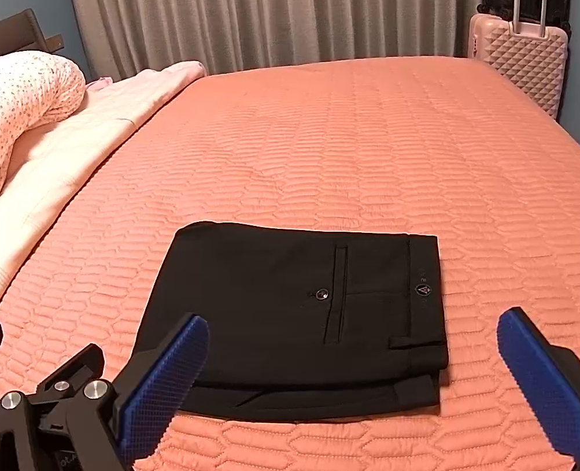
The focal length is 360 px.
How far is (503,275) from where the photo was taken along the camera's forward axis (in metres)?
0.38

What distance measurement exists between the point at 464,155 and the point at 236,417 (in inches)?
22.79

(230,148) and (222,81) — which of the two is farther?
(222,81)

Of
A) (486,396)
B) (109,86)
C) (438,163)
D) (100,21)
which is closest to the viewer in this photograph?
(486,396)

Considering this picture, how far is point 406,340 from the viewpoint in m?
0.31

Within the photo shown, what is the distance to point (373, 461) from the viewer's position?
0.26 m

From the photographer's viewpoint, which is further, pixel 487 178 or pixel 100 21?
pixel 100 21

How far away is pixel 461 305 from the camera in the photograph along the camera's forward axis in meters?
0.36

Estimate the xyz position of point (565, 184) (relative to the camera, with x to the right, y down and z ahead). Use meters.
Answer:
(0.481, -0.084, 0.484)

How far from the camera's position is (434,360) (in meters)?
0.29

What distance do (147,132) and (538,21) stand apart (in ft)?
5.07

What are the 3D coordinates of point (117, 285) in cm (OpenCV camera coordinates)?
(-25.8, 7.7, 48.0)

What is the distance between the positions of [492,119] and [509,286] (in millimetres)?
520

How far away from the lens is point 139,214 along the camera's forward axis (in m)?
0.61

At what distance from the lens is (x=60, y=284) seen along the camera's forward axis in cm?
50.3

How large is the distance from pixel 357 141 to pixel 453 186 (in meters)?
0.23

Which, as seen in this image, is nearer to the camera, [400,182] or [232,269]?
[232,269]

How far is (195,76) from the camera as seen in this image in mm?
1308

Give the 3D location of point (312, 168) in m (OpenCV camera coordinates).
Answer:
(0.040, -0.121, 0.634)

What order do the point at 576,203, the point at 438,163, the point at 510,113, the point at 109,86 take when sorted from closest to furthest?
the point at 576,203 < the point at 438,163 < the point at 510,113 < the point at 109,86

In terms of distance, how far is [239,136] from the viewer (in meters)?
0.79

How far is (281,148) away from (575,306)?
1.956 feet

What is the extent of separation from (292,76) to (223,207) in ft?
2.42
